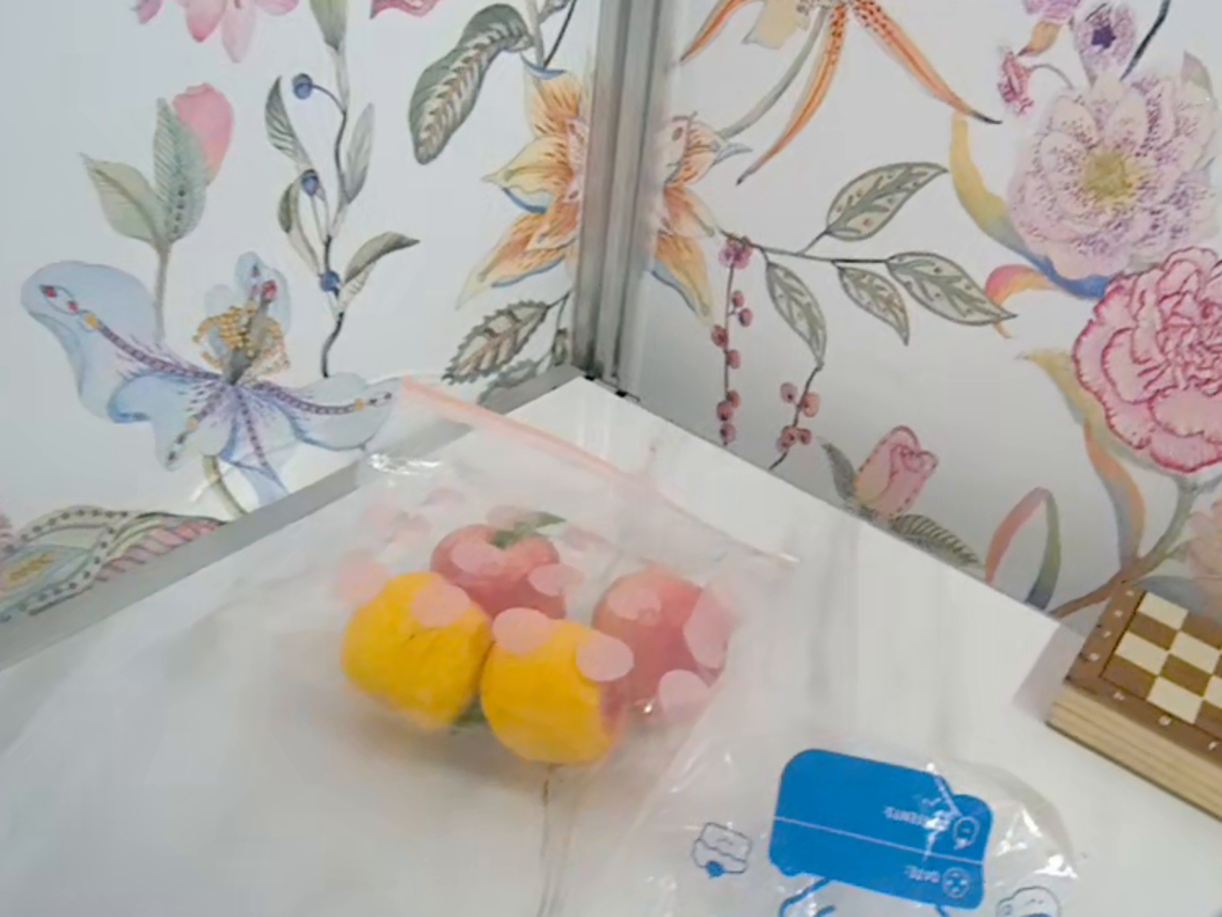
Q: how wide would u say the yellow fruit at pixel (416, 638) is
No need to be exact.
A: 6 centimeters.
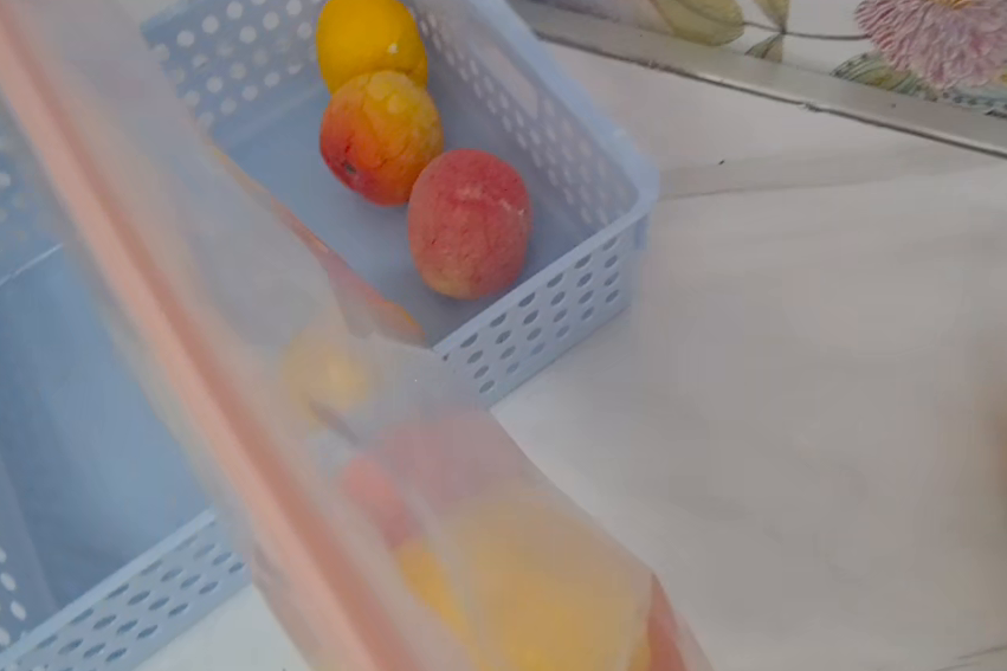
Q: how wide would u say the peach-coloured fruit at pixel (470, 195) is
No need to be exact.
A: 6 centimeters.
